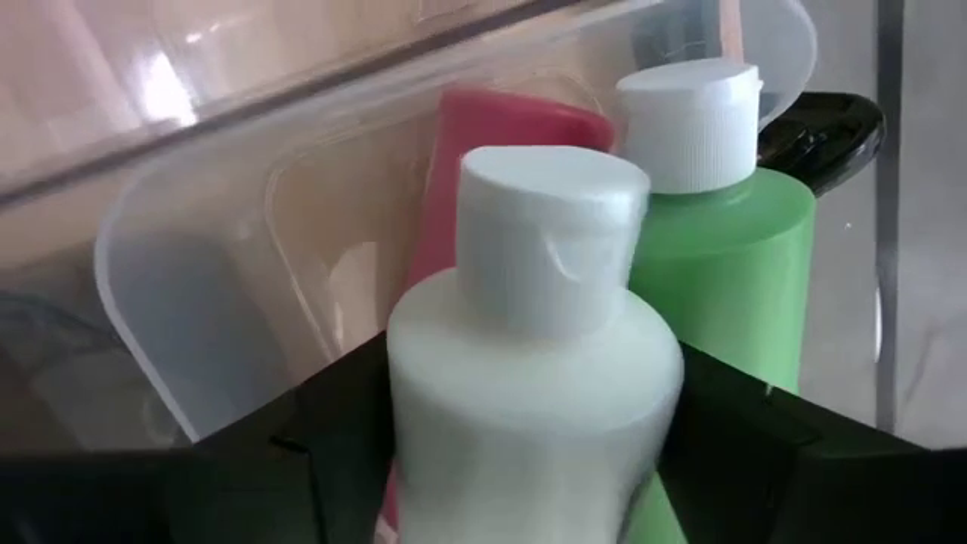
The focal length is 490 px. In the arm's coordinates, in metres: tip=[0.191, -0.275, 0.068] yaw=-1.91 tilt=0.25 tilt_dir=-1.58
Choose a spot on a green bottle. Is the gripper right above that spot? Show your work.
Green bottle: at (726, 241)
Where the gripper would land: (529, 350)
Error right in the image ≈ 0.034 m
Error up in the image ≈ 0.027 m
Image right, in the arm's axes = (cos(yaw), sin(yaw)) = (cos(-1.91), sin(-1.91)) = (-0.333, -0.943)
Image up, in the arm's axes = (-sin(yaw), cos(yaw)) = (0.943, -0.333)
Move = error right · image right + error up · image up = 0.034 · (-0.333, -0.943) + 0.027 · (0.943, -0.333) = (0.014, -0.041) m
New position = tip + move = (0.191, -0.275) + (0.014, -0.041) = (0.205, -0.316) m
Length of the move = √(0.014² + (-0.041)²) = 0.043 m
Lined up (within 0.02 m)? 0.043 ≥ 0.02, so no
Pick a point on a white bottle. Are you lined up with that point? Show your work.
White bottle: at (528, 377)
Where the gripper would land: (529, 350)
Error right in the image ≈ -0.012 m
Error up in the image ≈ 0.014 m (measured in the arm's xy plane; from this camera angle, the point appears below the landing spot)
Image right, in the arm's axes = (cos(yaw), sin(yaw)) = (cos(-1.91), sin(-1.91)) = (-0.333, -0.943)
Image up, in the arm's axes = (-sin(yaw), cos(yaw)) = (0.943, -0.333)
Move = error right · image right + error up · image up = -0.012 · (-0.333, -0.943) + 0.014 · (0.943, -0.333) = (0.017, 0.007) m
New position = tip + move = (0.191, -0.275) + (0.017, 0.007) = (0.208, -0.268) m
Length of the move = √(0.017² + 0.007²) = 0.018 m
Lined up (within 0.02 m)? 0.018 < 0.02, so yes
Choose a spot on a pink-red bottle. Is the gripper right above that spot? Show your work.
Pink-red bottle: at (514, 129)
Where the gripper would land: (529, 350)
Error right in the image ≈ 0.002 m
Error up in the image ≈ 0.047 m
Image right, in the arm's axes = (cos(yaw), sin(yaw)) = (cos(-1.91), sin(-1.91)) = (-0.333, -0.943)
Image up, in the arm's axes = (-sin(yaw), cos(yaw)) = (0.943, -0.333)
Move = error right · image right + error up · image up = 0.002 · (-0.333, -0.943) + 0.047 · (0.943, -0.333) = (0.044, -0.018) m
New position = tip + move = (0.191, -0.275) + (0.044, -0.018) = (0.235, -0.293) m
Length of the move = √(0.044² + (-0.018)²) = 0.048 m
Lined up (within 0.02 m)? 0.048 ≥ 0.02, so no
